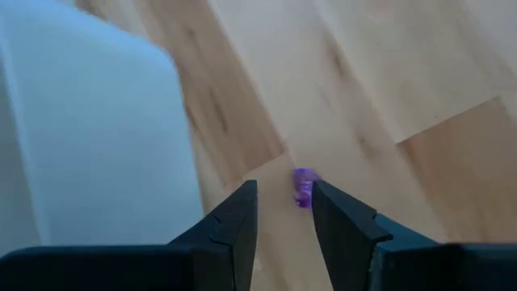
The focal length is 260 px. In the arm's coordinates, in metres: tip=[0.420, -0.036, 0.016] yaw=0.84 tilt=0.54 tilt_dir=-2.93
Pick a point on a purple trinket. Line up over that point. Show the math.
Purple trinket: at (303, 188)
Spot straight below the gripper: (302, 181)
Gap right in the image ≈ -0.001 m
Gap up in the image ≈ -0.003 m
Image right, in the arm's axes = (cos(yaw), sin(yaw)) = (cos(0.84), sin(0.84)) = (0.667, 0.745)
Image up, in the arm's axes = (-sin(yaw), cos(yaw)) = (-0.745, 0.667)
Move = gap right × image right + gap up × image up = -0.001 × (0.667, 0.745) + (-0.003) × (-0.745, 0.667) = (0.002, -0.003) m
New position = tip + move = (0.420, -0.036) + (0.002, -0.003) = (0.422, -0.039) m
Length of the move = √(0.002² + (-0.003)²) = 0.004 m
Lined up before moving (within 0.02 m)? 0.004 < 0.02, so yes
